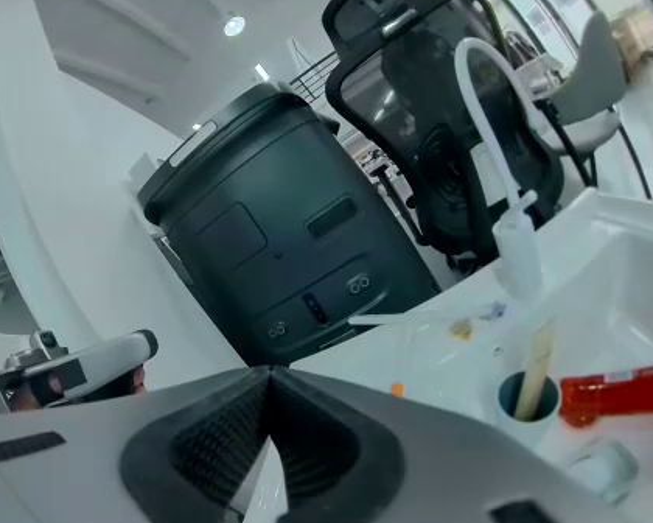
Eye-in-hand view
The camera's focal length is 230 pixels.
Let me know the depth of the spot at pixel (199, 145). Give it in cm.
39 cm.
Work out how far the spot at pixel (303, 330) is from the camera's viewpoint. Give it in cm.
The depth is 56 cm.
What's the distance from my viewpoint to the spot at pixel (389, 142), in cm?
It's about 62 cm away.
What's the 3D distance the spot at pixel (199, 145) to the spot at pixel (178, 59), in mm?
Straight line: 6035 mm.
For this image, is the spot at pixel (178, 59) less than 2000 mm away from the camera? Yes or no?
no
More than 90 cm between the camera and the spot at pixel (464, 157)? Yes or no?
no
